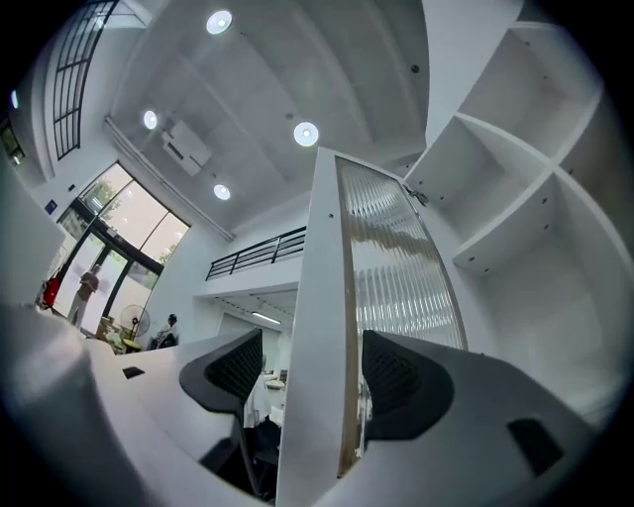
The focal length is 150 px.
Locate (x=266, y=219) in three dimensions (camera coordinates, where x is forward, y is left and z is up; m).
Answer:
(4.287, 1.383, 1.215)

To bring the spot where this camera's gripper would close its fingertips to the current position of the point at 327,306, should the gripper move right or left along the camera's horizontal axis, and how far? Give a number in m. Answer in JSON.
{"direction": "right", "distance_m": 0.020}

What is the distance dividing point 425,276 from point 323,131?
4.364 metres

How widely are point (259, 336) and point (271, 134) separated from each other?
4.468 metres

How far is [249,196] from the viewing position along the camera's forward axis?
176.33 inches

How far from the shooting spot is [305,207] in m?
3.671

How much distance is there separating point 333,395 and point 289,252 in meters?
2.890

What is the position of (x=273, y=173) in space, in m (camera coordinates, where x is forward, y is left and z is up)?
(3.911, 1.137, 2.497)

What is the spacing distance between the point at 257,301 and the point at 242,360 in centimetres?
428.2

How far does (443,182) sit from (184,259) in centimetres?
547.0

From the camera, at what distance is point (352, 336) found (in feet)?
0.404

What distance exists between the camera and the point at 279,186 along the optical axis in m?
4.211

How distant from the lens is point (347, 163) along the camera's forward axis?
34.8 centimetres

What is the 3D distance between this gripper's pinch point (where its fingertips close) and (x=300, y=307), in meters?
0.023

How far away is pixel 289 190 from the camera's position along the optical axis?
4.235 meters

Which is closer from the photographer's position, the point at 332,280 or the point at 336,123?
the point at 332,280

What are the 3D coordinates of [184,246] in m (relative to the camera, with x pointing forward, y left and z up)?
(3.771, 3.952, 0.428)

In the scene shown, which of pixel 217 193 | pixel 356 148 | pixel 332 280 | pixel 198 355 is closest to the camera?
pixel 198 355

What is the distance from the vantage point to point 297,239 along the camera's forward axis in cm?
300.5

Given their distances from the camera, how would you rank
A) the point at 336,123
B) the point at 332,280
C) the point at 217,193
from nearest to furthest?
the point at 332,280 → the point at 336,123 → the point at 217,193

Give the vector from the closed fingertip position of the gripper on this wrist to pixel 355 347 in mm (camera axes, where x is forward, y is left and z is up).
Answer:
(12, -44, -24)

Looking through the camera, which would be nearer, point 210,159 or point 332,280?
point 332,280

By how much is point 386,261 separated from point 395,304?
5.8 cm

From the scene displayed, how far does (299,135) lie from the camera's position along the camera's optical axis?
265.7cm

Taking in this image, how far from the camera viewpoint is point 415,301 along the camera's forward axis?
0.541 feet

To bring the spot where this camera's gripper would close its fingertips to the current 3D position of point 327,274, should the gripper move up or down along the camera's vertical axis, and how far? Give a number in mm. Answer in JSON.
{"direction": "up", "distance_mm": 38}
